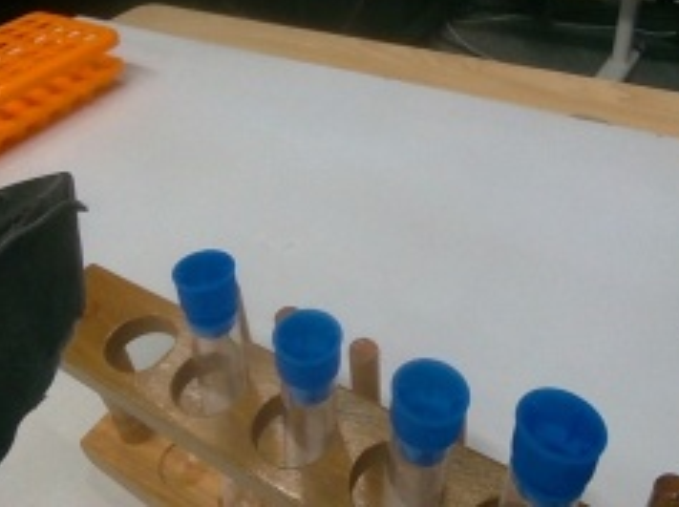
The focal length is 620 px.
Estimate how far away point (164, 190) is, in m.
0.409
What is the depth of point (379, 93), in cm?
48.1
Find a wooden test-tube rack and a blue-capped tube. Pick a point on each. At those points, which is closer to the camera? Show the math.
Wooden test-tube rack: pixel (216, 456), depth ≈ 16.5 cm
Blue-capped tube: pixel (428, 408), depth ≈ 12.9 cm
Depths: 12.9 < 16.5
Answer: blue-capped tube
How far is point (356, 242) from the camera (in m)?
0.348
